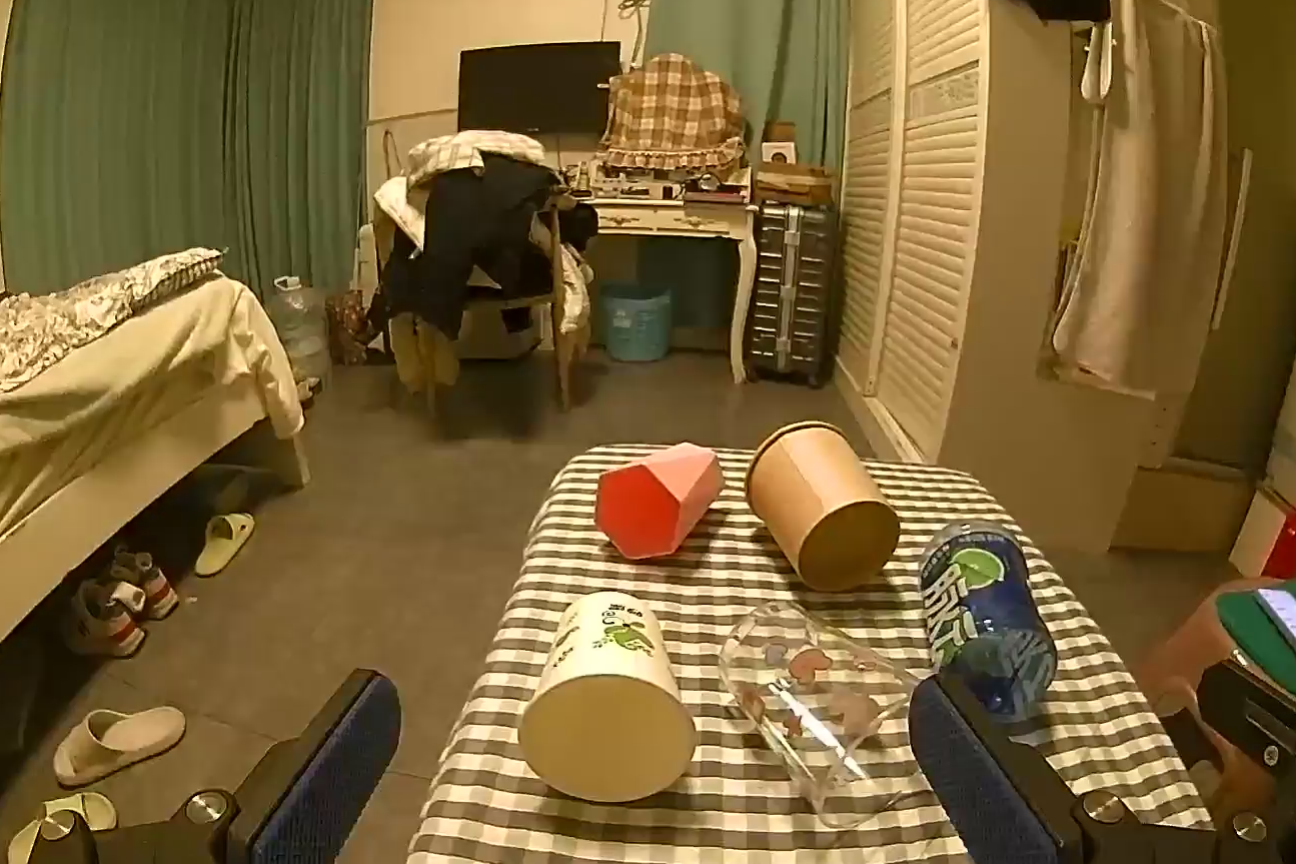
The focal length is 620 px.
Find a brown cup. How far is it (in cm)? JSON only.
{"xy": [819, 504], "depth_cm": 36.5}
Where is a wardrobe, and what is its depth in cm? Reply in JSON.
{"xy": [914, 151], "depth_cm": 153.6}
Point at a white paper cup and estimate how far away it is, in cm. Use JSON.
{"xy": [607, 730], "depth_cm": 23.1}
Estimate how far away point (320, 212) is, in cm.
269.7
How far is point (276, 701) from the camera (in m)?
0.88
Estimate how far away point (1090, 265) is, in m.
1.02
